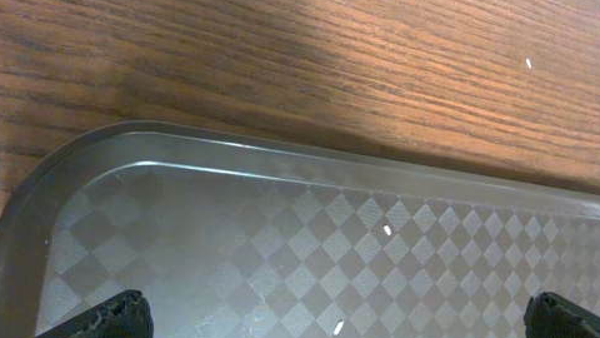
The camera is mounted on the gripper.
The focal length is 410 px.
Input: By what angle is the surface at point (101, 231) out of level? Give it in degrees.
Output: 0 degrees
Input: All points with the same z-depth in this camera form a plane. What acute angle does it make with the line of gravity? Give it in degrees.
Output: 69 degrees
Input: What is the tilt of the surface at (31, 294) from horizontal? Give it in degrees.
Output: 30 degrees
